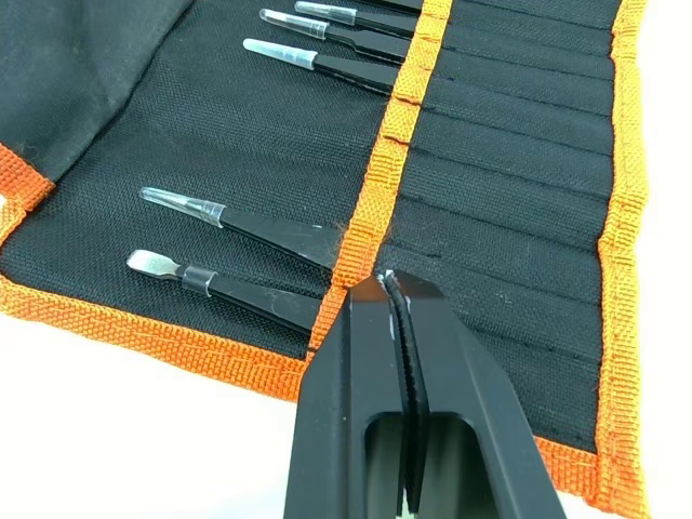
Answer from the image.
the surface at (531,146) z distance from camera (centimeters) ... 11.4
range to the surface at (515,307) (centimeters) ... 9.6
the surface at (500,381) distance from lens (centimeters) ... 6.8
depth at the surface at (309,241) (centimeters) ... 10.2
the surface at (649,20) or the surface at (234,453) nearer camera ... surface at (234,453)
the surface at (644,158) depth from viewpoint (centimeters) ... 11.3
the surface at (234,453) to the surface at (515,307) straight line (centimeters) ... 6.8
